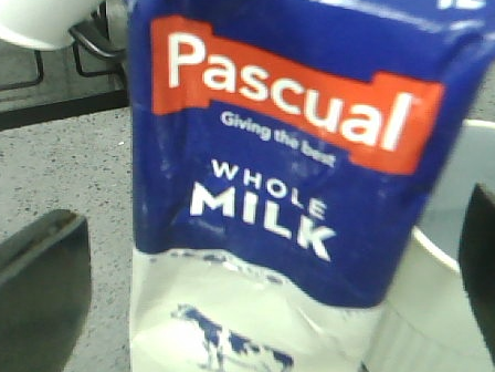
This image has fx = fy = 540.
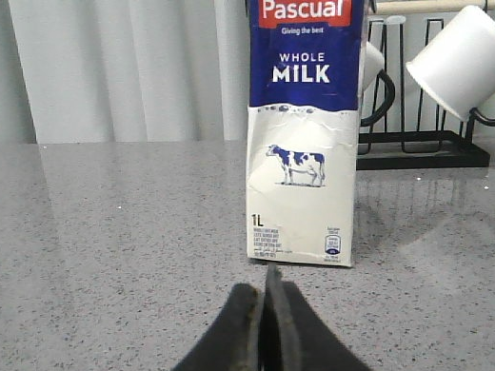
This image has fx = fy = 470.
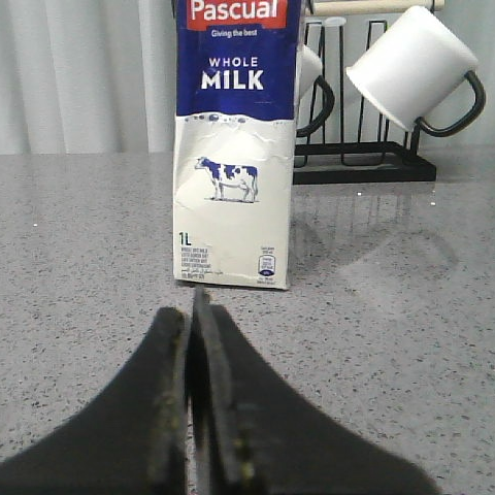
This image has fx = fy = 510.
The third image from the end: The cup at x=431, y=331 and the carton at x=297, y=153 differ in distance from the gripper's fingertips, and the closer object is the carton.
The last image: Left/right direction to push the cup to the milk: left.
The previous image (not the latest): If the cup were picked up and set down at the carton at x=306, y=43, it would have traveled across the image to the left.
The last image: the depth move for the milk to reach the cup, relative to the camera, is farther
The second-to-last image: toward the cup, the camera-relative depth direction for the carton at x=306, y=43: farther
